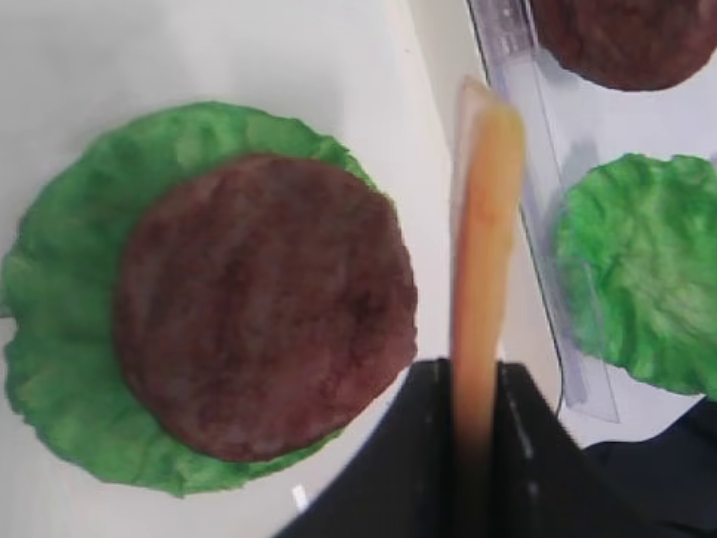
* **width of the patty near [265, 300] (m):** 0.087
